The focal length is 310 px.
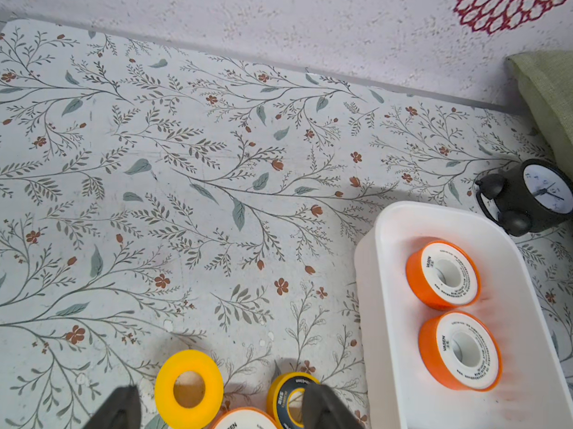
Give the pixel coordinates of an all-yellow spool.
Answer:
(167, 401)

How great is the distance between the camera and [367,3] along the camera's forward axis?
1.519 ft

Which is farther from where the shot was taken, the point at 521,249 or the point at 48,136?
the point at 521,249

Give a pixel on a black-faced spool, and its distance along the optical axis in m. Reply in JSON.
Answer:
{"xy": [288, 396], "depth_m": 0.278}

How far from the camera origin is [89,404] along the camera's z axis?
9.19 inches

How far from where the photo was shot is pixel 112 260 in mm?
288

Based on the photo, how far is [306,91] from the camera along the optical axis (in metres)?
0.471

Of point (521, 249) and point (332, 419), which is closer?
point (332, 419)

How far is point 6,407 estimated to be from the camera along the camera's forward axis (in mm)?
212

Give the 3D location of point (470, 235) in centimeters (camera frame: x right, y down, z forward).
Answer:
(19.5, 2.2, 38.2)

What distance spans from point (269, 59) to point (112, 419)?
0.510 m

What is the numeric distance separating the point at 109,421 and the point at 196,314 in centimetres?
24.2

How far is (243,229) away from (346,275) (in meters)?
0.125

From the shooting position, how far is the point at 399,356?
336mm

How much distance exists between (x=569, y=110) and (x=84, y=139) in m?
0.637

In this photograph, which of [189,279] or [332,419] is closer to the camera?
[332,419]

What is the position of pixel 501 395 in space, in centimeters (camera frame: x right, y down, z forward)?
(20.8, 16.9, 34.7)

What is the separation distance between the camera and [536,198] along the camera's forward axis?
1.553 feet

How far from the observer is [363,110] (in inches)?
19.30
